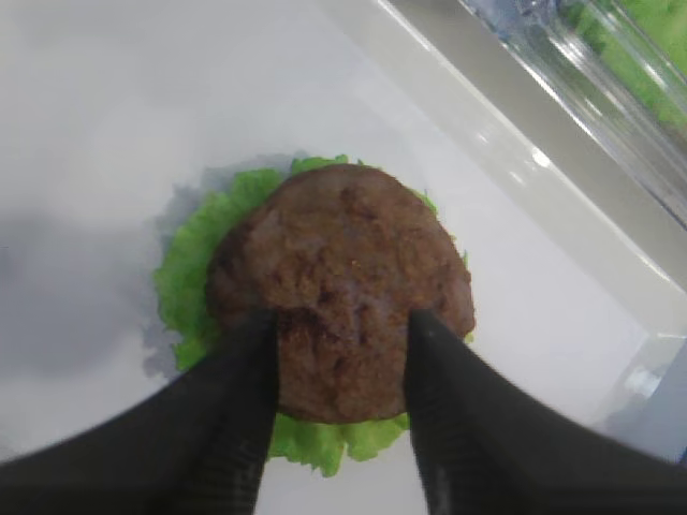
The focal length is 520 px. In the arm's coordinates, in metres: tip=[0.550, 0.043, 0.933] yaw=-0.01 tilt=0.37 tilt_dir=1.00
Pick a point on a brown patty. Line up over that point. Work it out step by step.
Brown patty: pixel (345, 252)
Where the gripper would land: (311, 305)
Gap right in the picture ≈ 0.012 m
Gap up in the picture ≈ 0.018 m
Picture right, in the arm's axes = (cos(yaw), sin(yaw)) = (cos(-0.01), sin(-0.01)) = (1.000, -0.010)
Picture up, in the arm's axes = (-sin(yaw), cos(yaw)) = (0.010, 1.000)
Move = gap right × picture right + gap up × picture up = 0.012 × (1.000, -0.010) + 0.018 × (0.010, 1.000) = (0.012, 0.018) m
New position = tip + move = (0.550, 0.043) + (0.012, 0.018) = (0.562, 0.061) m
Distance to move = √(0.012² + 0.018²) = 0.022 m
Lined up to begin with (within 0.02 m)? 0.022 ≥ 0.02, so no
